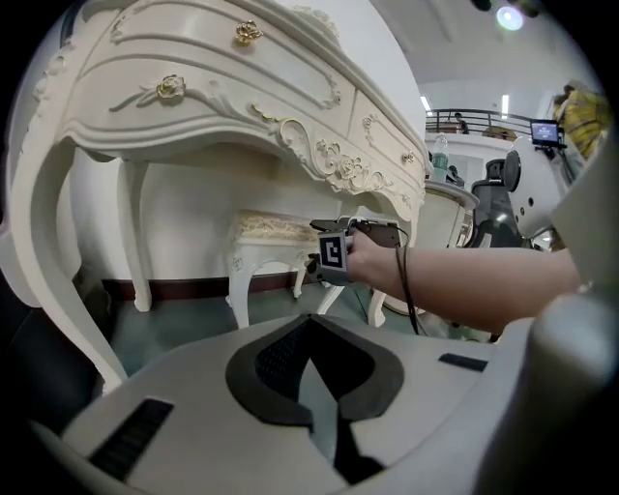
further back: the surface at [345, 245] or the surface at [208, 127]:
The surface at [345, 245].
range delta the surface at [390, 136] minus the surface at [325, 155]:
2.7 inches.
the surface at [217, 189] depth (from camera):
18.1 inches.
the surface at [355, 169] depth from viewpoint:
9.3 inches.
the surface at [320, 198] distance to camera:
27.6 inches.
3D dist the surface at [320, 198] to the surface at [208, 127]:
24.8 inches.
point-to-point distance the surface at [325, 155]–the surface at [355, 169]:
2.8 inches.
